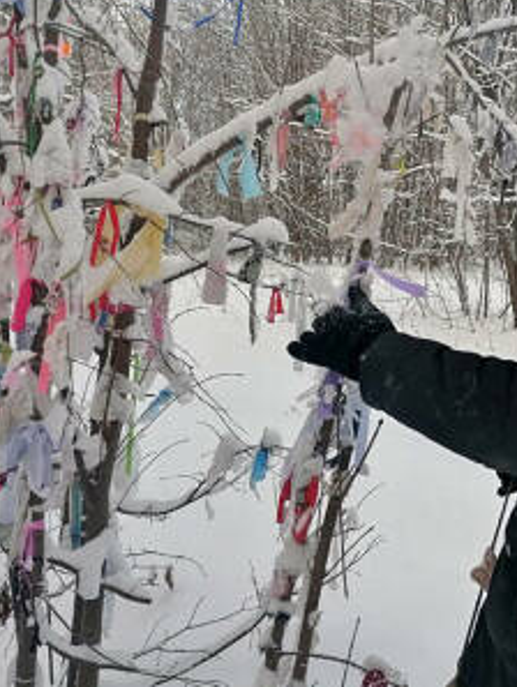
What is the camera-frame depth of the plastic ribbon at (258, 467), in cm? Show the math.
Edge pixels: (260, 447), (254, 487)
Real size across the view ~ 9.4 cm
Apparent size = sqrt((260 - 254)**2 + (487 - 447)**2) = 40 px
Focal length ~ 780 px
Distance = focal length * real size / apparent size = 780 * 9.4 / 40 = 183.3 cm
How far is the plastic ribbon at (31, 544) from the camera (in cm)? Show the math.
Edge pixels: (38, 518), (22, 562)
Real size across the view ~ 9.1 cm
Apparent size = sqrt((38 - 22)**2 + (562 - 518)**2) = 47 px
Distance = focal length * real size / apparent size = 780 * 9.1 / 47 = 151.0 cm
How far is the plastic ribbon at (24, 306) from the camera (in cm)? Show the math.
Edge pixels: (38, 279), (12, 331)
Real size across the view ~ 9.5 cm
Apparent size = sqrt((38 - 12)**2 + (331 - 279)**2) = 58 px
Distance = focal length * real size / apparent size = 780 * 9.5 / 58 = 127.8 cm
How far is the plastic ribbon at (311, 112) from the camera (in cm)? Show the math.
Edge pixels: (314, 95), (312, 128)
Real size across the view ~ 6.7 cm
Apparent size = sqrt((314 - 312)**2 + (128 - 95)**2) = 33 px
Distance = focal length * real size / apparent size = 780 * 6.7 / 33 = 158.4 cm
